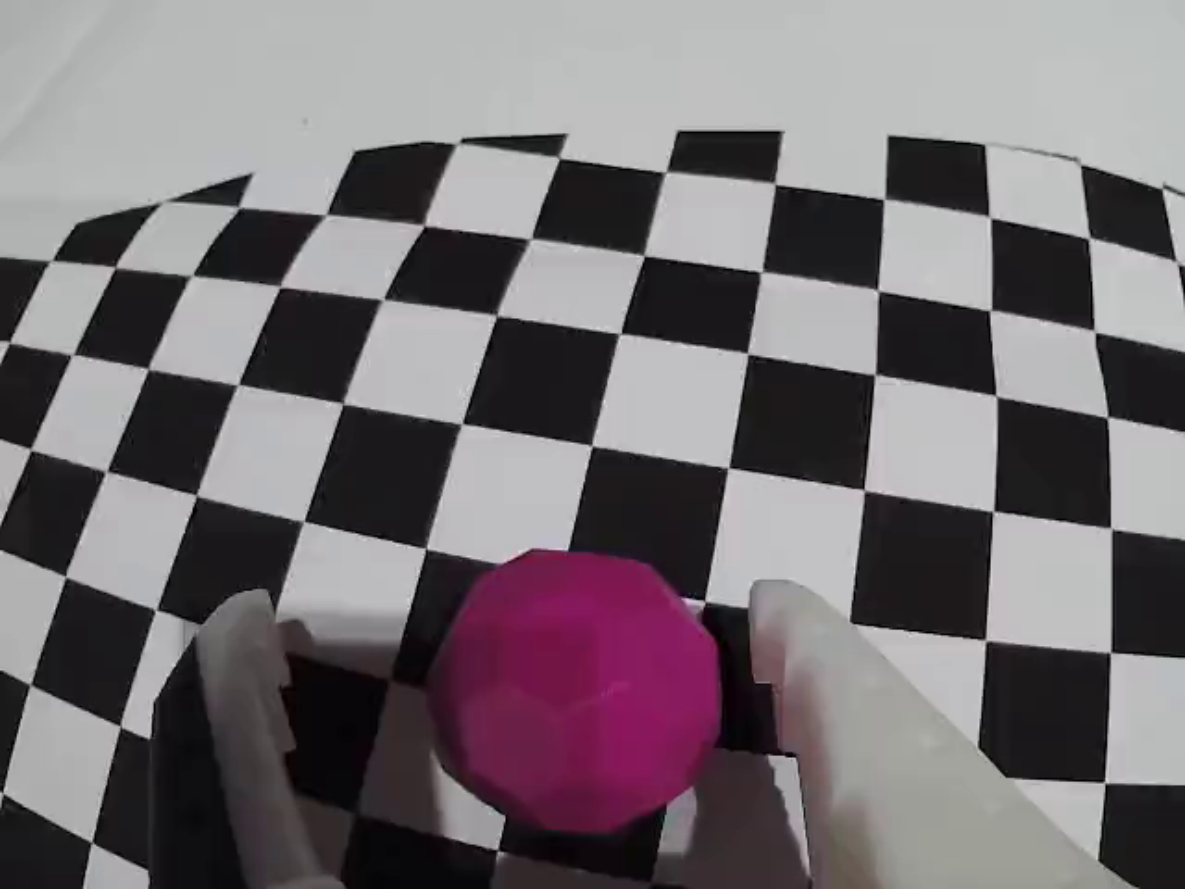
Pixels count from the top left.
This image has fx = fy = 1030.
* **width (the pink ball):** 3.3 centimetres
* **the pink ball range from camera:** 10.1 centimetres
